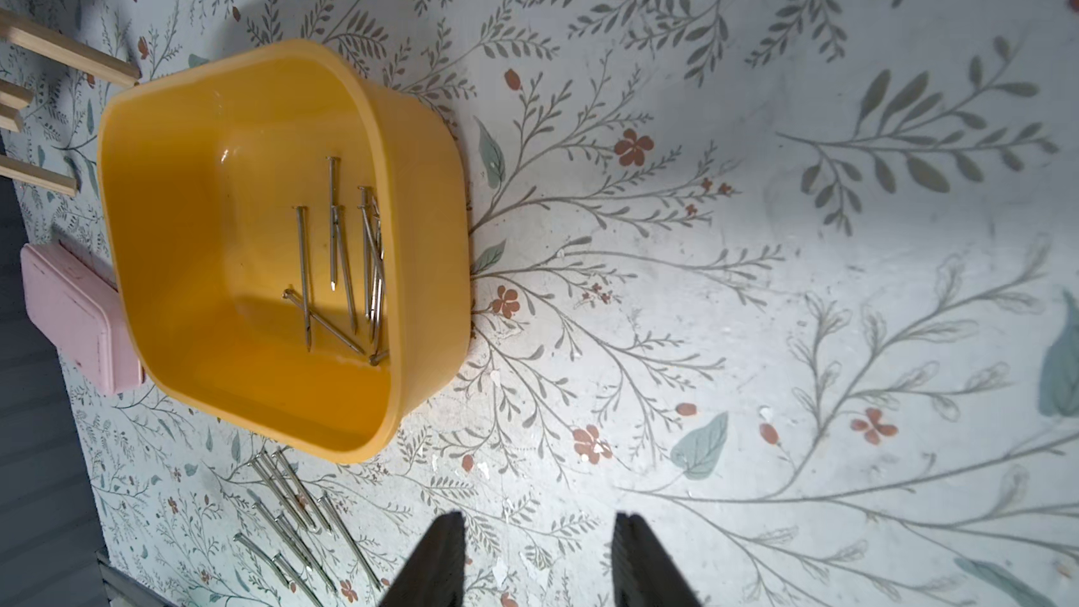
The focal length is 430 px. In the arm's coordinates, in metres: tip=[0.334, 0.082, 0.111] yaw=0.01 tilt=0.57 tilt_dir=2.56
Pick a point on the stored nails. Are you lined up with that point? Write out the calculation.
Stored nails: pixel (341, 264)
Where the gripper would land: (659, 380)
Offset right in the image ≈ -0.200 m
Offset up in the image ≈ 0.037 m
Image right, in the arm's axes = (cos(yaw), sin(yaw)) = (cos(0.01), sin(0.01)) = (1.000, 0.010)
Image up, in the arm's axes = (-sin(yaw), cos(yaw)) = (-0.010, 1.000)
Move = offset right × image right + offset up × image up = -0.200 × (1.000, 0.010) + 0.037 × (-0.010, 1.000) = (-0.200, 0.035) m
Target = tip + move = (0.334, 0.082) + (-0.200, 0.035) = (0.134, 0.117) m
Length of the move = √((-0.200)² + 0.035²) = 0.203 m
Lined up (within 0.02 m)? 0.203 ≥ 0.02, so no
